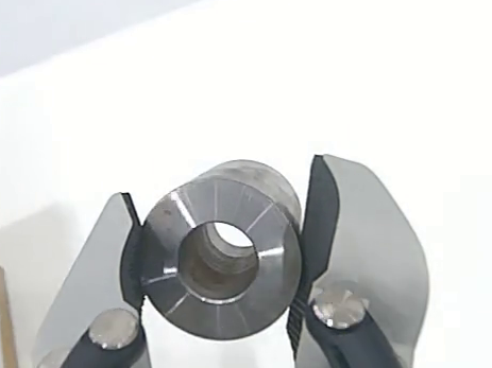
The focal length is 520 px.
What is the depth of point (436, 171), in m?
0.33
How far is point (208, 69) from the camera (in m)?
0.38
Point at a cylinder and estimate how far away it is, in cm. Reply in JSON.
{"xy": [206, 262], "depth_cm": 11.6}
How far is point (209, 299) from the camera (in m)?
0.11
